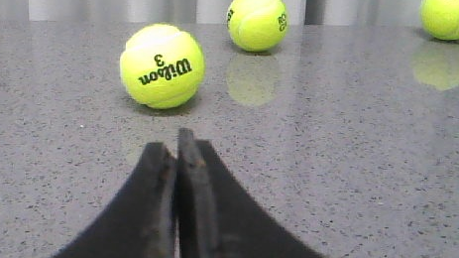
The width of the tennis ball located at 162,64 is 6.5cm.
